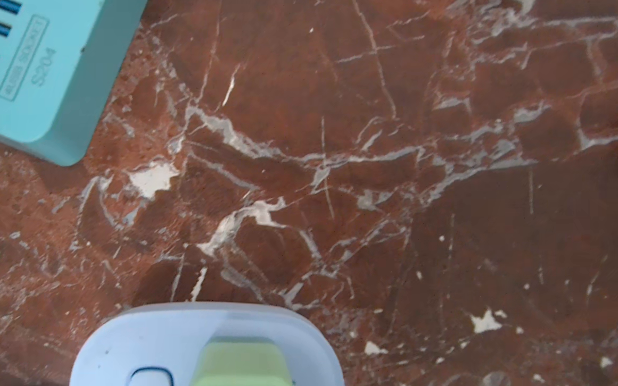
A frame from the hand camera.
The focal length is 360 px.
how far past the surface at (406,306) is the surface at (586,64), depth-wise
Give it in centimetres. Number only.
3.7
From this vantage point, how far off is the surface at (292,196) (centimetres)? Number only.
16.6
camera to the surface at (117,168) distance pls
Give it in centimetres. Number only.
15.2
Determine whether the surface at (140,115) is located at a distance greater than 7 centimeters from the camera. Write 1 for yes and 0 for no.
1
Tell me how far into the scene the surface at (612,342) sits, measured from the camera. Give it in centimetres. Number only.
18.2
